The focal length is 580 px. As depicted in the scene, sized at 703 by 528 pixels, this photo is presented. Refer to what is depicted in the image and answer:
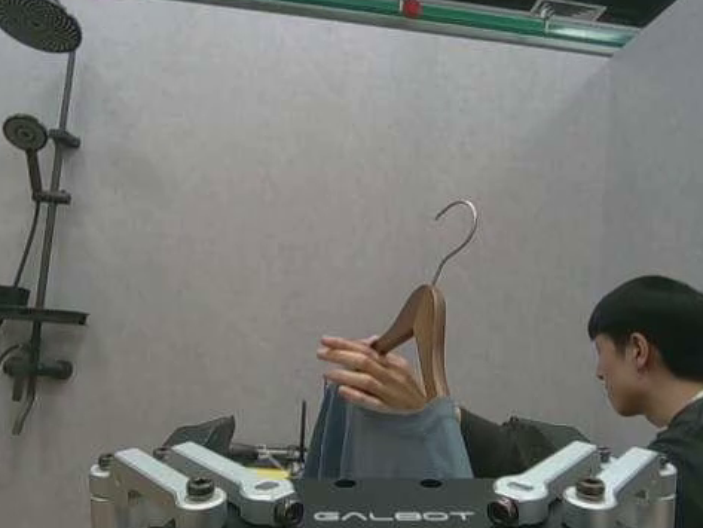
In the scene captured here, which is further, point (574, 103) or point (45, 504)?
point (574, 103)

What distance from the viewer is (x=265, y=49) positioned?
6.512 feet

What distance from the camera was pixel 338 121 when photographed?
6.507 feet

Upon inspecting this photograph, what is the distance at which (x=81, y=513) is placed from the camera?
164.9cm

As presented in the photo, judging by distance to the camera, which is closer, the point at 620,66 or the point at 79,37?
the point at 79,37

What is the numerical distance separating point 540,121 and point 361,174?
667mm

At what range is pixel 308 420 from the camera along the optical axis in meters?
1.815

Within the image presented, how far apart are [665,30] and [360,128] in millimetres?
978

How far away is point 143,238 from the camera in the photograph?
6.105 feet

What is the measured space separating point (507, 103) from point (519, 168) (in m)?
0.236

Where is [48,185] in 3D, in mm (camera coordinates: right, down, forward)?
(-949, -247, 1818)

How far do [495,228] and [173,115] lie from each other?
3.741 ft

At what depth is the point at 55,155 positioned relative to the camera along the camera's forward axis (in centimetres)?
181.2

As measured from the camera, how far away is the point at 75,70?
1904mm

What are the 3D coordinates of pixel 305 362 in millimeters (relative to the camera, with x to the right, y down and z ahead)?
(-147, 316, 1860)

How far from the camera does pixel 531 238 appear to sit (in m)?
2.012

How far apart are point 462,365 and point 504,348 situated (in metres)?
0.155

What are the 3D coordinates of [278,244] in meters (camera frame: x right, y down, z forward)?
(-0.237, -0.062, 1.908)

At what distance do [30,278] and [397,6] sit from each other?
2.909 metres

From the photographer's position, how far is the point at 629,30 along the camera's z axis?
4.018 metres
